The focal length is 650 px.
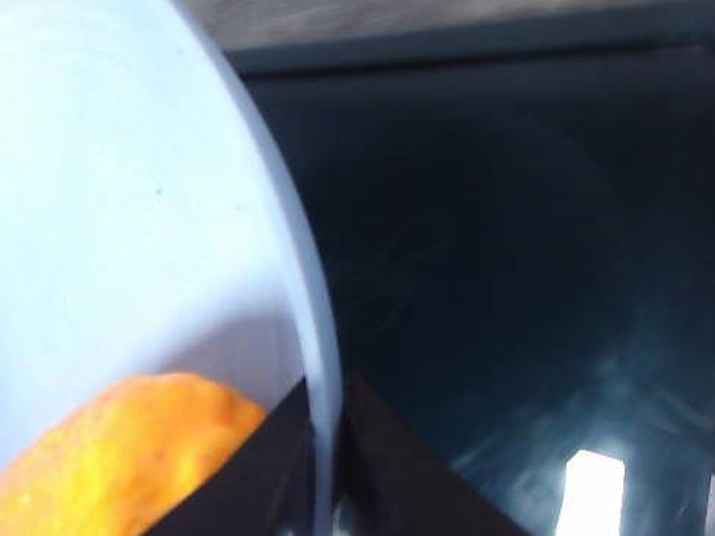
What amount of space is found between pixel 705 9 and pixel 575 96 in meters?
0.035

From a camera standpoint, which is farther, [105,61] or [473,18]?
[473,18]

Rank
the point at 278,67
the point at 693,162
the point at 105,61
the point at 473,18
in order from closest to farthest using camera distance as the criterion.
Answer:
the point at 105,61 < the point at 693,162 < the point at 473,18 < the point at 278,67

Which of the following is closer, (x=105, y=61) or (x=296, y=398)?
(x=296, y=398)

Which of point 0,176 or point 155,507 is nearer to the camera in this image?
point 155,507

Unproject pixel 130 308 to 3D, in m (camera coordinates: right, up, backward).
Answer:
(-0.057, -0.010, -0.164)

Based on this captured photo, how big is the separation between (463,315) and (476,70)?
7.2 centimetres

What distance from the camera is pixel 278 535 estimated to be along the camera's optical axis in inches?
3.08

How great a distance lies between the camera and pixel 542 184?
18.3 centimetres

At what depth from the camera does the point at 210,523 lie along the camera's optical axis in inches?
2.92

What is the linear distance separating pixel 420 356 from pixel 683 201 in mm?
85

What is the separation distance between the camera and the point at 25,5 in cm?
14.7

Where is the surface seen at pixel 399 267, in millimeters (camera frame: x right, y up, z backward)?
(13, 0, -208)

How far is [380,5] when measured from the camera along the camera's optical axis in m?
0.212

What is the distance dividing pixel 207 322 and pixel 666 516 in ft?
0.401

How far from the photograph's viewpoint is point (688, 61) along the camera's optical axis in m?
0.163

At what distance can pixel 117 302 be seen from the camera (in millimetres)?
166

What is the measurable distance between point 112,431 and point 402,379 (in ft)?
0.344

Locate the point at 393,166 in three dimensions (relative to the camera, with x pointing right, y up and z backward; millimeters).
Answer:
(12, 32, -208)

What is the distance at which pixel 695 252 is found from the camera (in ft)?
0.538

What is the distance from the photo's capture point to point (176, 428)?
4.87 inches

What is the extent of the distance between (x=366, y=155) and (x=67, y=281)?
0.098 metres

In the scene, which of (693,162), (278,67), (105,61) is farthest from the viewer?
(278,67)
